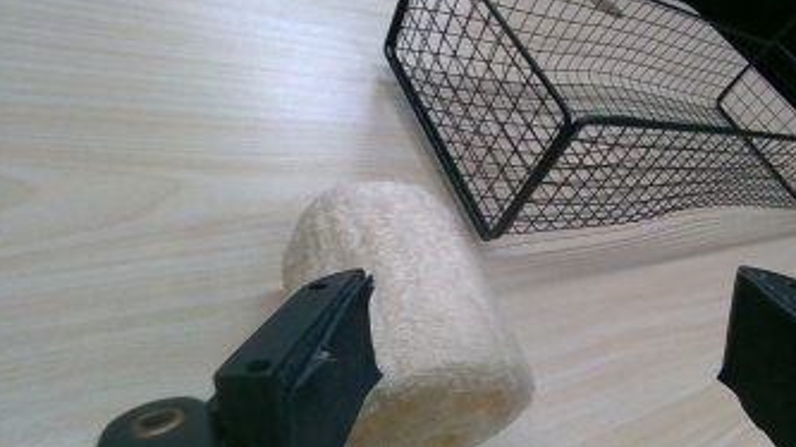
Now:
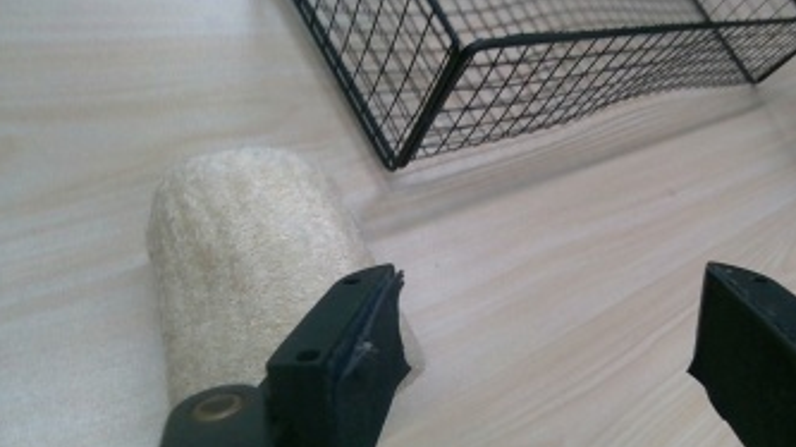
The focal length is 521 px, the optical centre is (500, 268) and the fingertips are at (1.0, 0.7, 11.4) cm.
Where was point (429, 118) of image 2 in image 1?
[531, 187]
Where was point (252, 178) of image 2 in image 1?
[393, 202]
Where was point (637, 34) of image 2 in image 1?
[715, 133]
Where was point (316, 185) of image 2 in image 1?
[443, 217]
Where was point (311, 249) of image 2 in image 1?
[442, 264]
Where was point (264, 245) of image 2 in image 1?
[403, 254]
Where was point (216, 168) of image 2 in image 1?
[363, 192]
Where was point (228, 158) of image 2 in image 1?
[373, 186]
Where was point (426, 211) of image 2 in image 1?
[515, 281]
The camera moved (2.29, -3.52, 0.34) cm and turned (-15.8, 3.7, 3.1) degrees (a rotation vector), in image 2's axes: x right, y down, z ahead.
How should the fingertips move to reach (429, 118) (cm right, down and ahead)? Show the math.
In image 1: (531, 187)
Lens distortion: small
Without the rotation = (531, 187) rotated by (15.8, -3.7, -3.1) degrees = (489, 29)
Parallax in y = 29 − 118 = -89 px
Pixels from centre = 29 − 268 = -239 px
Depth = (focal length × move down − pixels from centre × move ahead) ÷ parallax = (521 × (-3.52) − (-239) × 0.34) ÷ (-89) = (-1833.92 − (-81.26)) ÷ (-89) = -1752.66 ÷ (-89) = 19.7 cm
Right of the camera = (x − centre x) × depth ÷ focal length = (429 − 500) × 19.7 ÷ 521 = -2.7 cm
Down from the camera = (y − centre y) × depth ÷ focal length = (118 − 268) × 19.7 ÷ 521 = -5.7 cm
Offset = (right, down, depth) − fingertips = (-2.7, -5.7, 19.7) − (1.0, 0.7, 11.4) = (-3.7, -6.4, 8.3) cm
Between the fingers? no
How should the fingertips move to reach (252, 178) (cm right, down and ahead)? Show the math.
In image 1: (393, 202)
Lens distortion: small
Without the rotation = (393, 202) rotated by (15.8, -3.7, -3.1) degrees = (340, 52)
Parallax in y = 52 − 178 = -126 px
Pixels from centre = 52 − 268 = -216 px
Depth = (focal length × move down − pixels from centre × move ahead) ÷ parallax = (521 × (-3.52) − (-216) × 0.34) ÷ (-126) = (-1833.92 − (-73.44)) ÷ (-126) = -1760.48 ÷ (-126) = 14.0 cm
Right of the camera = (x − centre x) × depth ÷ focal length = (252 − 500) × 14.0 ÷ 521 = -6.7 cm
Down from the camera = (y − centre y) × depth ÷ focal length = (178 − 268) × 14.0 ÷ 521 = -2.4 cm
Offset = (right, down, depth) − fingertips = (-6.7, -2.4, 14.0) − (1.0, 0.7, 11.4) = (-7.7, -3.1, 2.6) cm
Between the fingers? no
